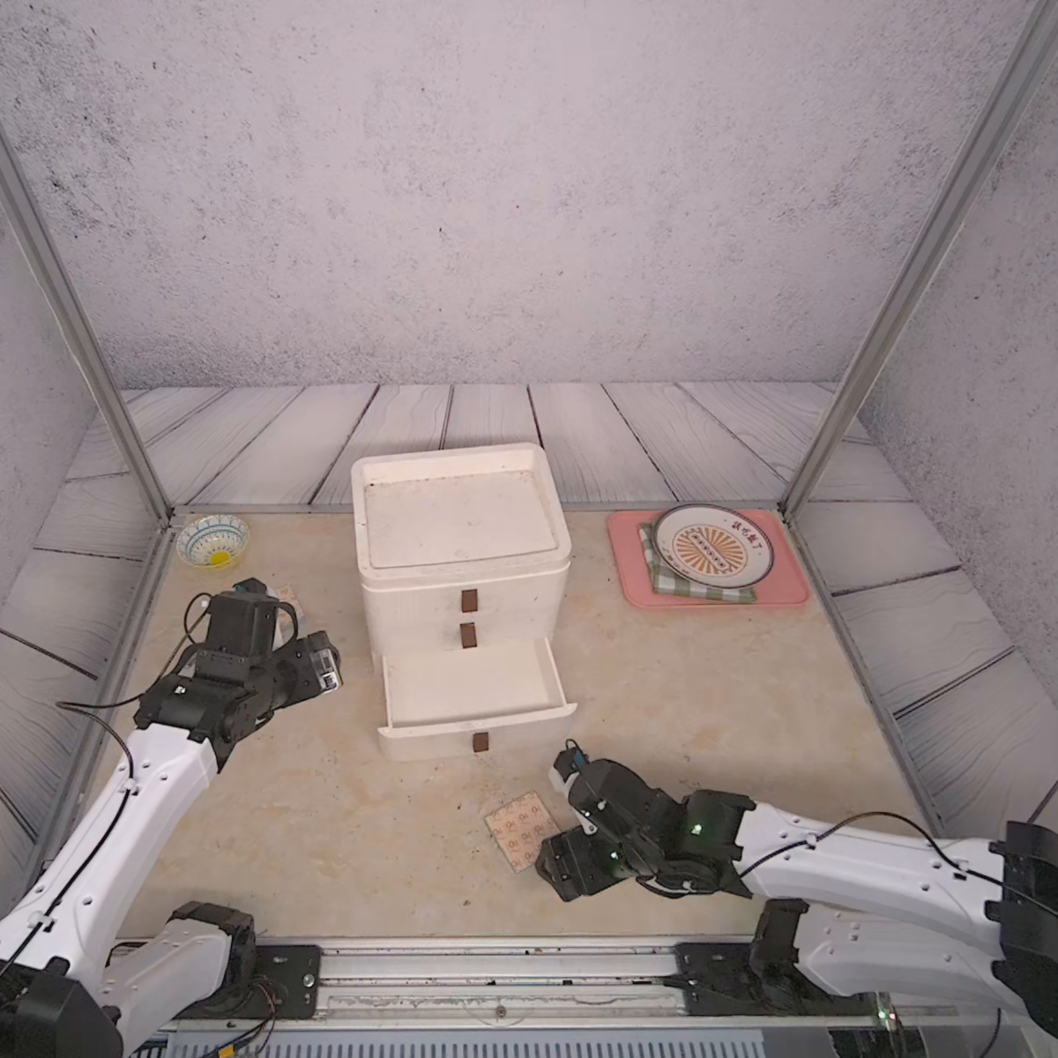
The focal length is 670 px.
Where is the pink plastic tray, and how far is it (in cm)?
(630, 571), 113.2 cm
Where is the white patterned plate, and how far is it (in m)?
(708, 545), 1.160 m
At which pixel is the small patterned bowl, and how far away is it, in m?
(213, 541), 1.172 m
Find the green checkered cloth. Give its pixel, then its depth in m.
(664, 578), 1.105 m
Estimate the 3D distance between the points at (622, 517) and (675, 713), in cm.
39.1
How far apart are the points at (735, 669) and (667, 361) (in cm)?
49.3
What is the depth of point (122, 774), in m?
0.498
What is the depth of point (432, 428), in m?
1.152
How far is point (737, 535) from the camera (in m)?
1.171
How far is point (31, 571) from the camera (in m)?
0.884
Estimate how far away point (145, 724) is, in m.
0.534
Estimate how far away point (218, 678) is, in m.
0.610
